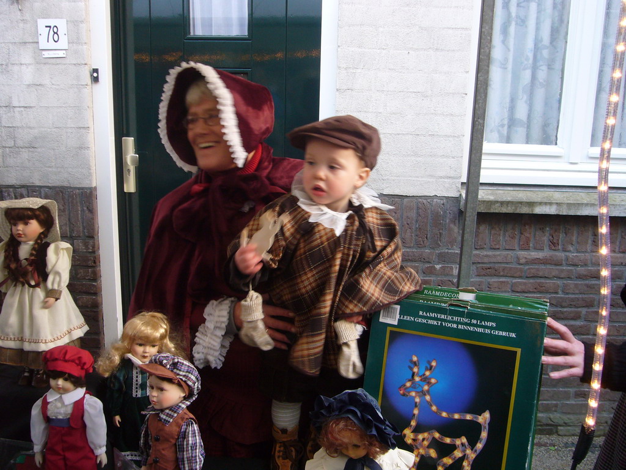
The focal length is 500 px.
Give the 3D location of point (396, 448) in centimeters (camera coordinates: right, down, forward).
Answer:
(24, 60, 141)

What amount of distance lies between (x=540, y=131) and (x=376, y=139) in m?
2.01

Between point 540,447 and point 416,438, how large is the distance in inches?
76.0

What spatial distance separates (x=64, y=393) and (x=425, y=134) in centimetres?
214

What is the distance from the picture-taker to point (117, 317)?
3.03m

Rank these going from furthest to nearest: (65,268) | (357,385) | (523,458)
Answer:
1. (65,268)
2. (357,385)
3. (523,458)

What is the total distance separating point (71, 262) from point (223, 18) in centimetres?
165

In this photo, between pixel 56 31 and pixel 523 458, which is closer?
pixel 523 458

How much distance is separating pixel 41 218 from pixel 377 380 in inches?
77.2

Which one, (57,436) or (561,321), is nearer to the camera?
(57,436)

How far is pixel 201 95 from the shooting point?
1.65m

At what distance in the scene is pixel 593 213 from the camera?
2814 mm

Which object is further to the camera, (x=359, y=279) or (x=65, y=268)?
(x=65, y=268)

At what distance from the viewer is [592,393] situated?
4.96 ft

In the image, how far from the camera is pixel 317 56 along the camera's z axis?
267cm

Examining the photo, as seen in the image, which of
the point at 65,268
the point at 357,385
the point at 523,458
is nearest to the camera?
the point at 523,458

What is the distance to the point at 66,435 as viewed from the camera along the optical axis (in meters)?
1.58

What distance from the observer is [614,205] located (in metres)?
2.81

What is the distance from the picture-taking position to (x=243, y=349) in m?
1.76

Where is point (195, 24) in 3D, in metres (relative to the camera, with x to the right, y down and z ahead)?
(-0.62, -1.11, 2.61)

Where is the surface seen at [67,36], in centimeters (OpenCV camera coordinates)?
(-135, -109, 273)

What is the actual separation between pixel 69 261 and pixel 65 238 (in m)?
0.36

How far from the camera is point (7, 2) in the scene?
2.75 meters
